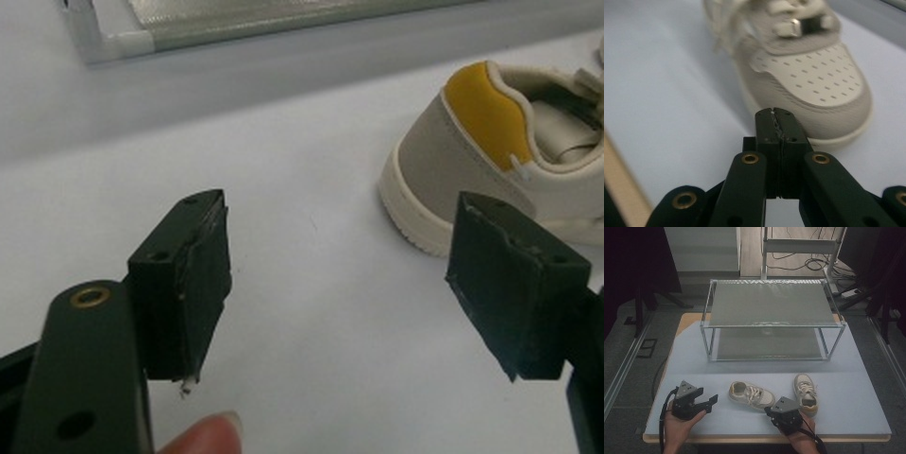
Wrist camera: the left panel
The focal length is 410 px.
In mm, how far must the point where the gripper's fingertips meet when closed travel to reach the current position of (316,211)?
75

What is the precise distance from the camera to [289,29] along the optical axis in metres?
0.254

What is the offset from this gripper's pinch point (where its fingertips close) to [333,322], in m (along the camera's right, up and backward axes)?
(0.004, -0.041, -0.047)

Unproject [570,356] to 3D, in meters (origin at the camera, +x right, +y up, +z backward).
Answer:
(0.050, -0.024, -0.074)

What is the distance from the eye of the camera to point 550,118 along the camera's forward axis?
154 mm

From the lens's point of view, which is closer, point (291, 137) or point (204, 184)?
point (204, 184)

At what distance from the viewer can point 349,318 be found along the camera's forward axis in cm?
15.7

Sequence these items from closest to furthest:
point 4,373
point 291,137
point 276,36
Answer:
1. point 4,373
2. point 291,137
3. point 276,36

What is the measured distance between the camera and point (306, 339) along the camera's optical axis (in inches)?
5.91

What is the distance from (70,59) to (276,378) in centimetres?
18.9

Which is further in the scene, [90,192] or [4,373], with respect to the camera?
[90,192]

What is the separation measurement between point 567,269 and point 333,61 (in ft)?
0.672

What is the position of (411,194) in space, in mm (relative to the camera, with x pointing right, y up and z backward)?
(46, 14, -169)

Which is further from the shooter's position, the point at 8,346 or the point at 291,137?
the point at 291,137

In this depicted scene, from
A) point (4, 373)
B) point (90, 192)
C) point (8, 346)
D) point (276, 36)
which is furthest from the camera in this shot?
point (276, 36)

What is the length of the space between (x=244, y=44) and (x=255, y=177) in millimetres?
99

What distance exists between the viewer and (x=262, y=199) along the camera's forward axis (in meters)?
0.181

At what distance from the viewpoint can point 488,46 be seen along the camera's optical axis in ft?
0.922

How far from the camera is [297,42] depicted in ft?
0.816

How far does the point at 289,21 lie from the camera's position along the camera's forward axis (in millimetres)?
252

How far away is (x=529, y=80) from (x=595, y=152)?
38mm

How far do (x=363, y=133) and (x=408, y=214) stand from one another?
0.203 ft

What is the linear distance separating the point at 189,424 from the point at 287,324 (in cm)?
4.6

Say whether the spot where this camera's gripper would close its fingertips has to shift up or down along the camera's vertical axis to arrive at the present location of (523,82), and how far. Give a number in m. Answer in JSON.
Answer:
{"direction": "up", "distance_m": 0.052}

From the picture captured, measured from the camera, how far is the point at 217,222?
0.097 meters

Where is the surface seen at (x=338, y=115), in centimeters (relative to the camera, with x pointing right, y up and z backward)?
(2.0, 5.9, -21.9)

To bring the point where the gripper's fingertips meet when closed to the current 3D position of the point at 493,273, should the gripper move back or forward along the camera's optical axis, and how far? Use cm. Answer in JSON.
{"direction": "back", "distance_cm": 2.0}
